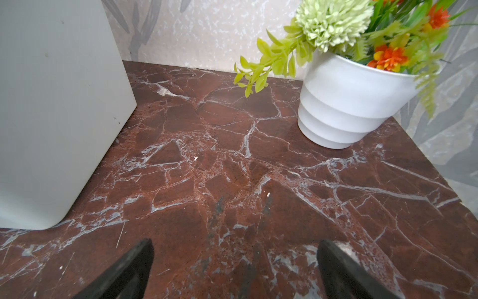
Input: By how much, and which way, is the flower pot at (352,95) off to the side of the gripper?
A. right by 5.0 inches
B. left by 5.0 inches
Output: A. right by 5.0 inches
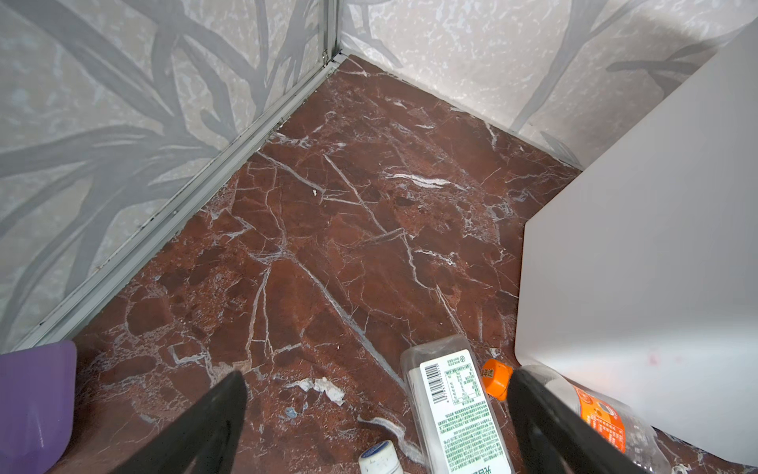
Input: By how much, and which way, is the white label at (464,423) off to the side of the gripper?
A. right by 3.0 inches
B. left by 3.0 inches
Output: A. right by 3.0 inches
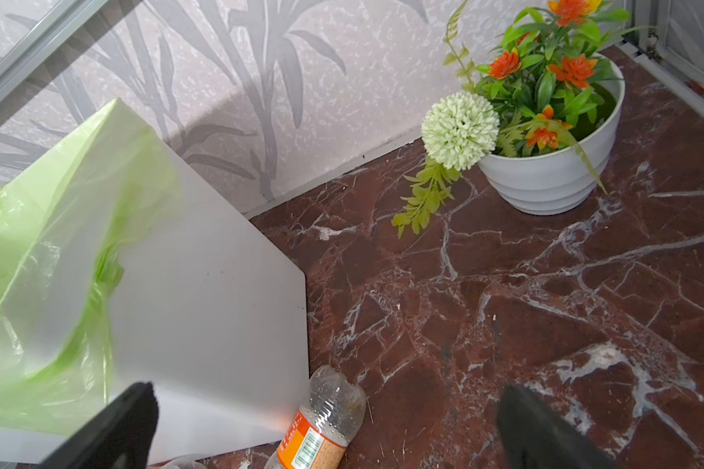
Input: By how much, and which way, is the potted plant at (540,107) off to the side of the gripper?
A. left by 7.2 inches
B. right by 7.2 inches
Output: B. right by 7.2 inches
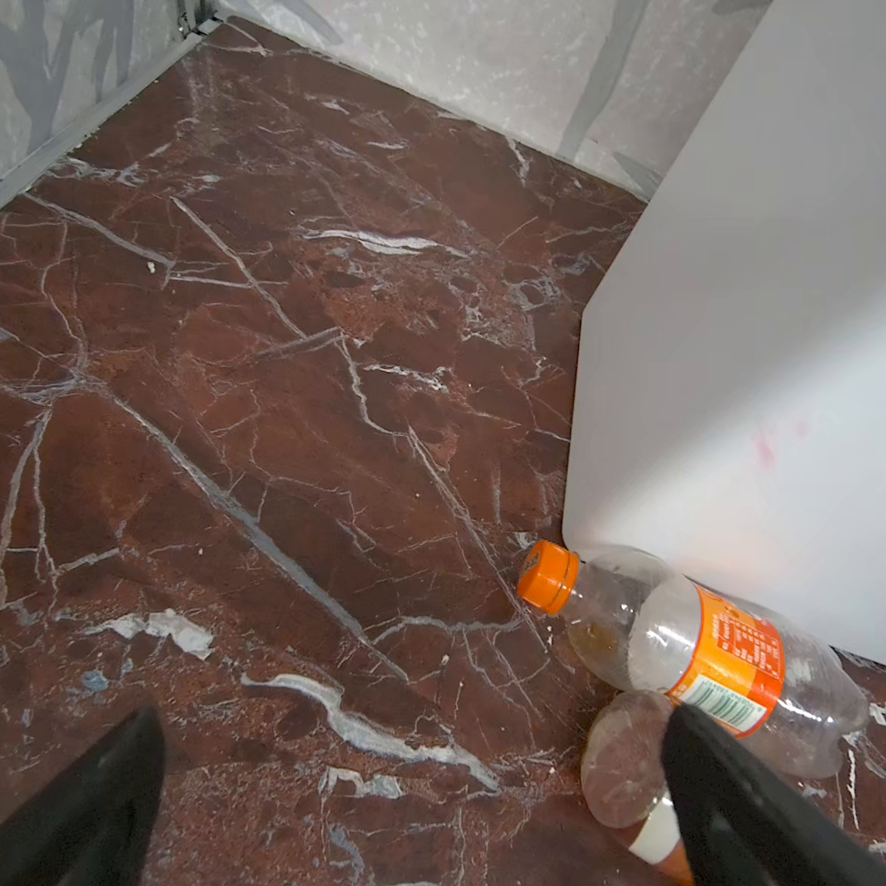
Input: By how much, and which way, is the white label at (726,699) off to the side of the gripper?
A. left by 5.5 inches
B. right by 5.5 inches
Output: B. right by 5.5 inches
